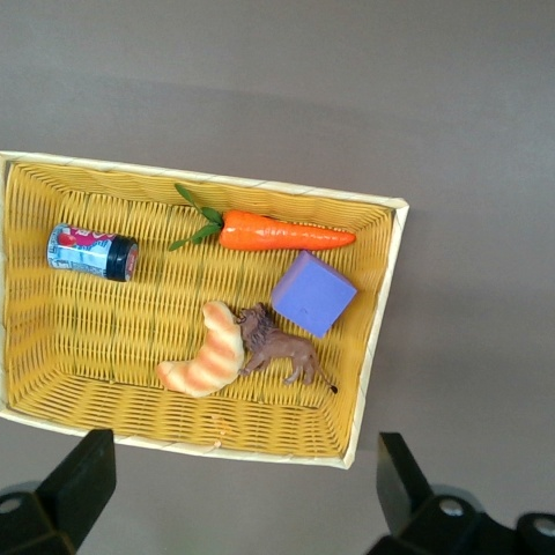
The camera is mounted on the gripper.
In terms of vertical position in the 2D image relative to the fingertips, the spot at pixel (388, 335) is further up.
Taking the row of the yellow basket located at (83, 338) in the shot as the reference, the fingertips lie below it.
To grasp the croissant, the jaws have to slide left.
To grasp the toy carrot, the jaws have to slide left.
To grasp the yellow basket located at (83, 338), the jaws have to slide left.
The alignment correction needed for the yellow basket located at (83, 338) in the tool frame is 21.3 cm left and 4.9 cm down.
